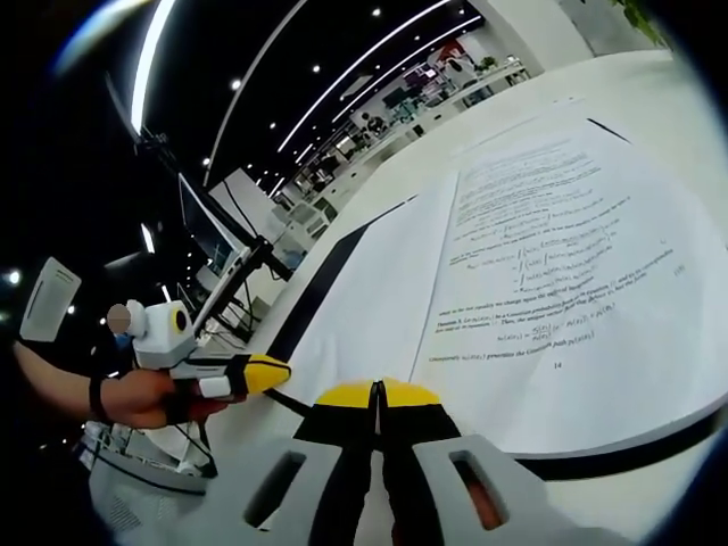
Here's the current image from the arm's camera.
Prompt: How far is the surface at <461, 261> from where the picture was taken, in mm? Digits only.
Response: 156

Prompt: How far is the surface at <224, 288> from where the picture was taken, in mm? Digits only.
Response: 427

Prompt: How far is the surface at <348, 114> from where the picture was taken, in mm? Digits only.
Response: 4955

